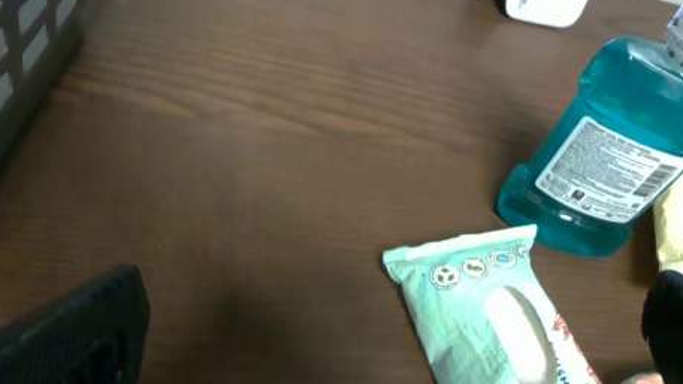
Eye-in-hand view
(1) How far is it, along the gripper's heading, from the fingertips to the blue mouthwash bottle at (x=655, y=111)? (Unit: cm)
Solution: 13.2 cm.
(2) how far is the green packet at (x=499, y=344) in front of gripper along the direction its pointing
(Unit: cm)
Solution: About 7.3 cm.
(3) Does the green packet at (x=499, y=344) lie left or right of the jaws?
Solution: Right, I think.
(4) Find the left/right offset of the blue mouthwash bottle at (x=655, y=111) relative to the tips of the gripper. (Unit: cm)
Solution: It comes to 11.4 cm to the right.
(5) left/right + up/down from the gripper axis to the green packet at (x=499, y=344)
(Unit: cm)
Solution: Move 3.9 cm to the right and 10.0 cm down.
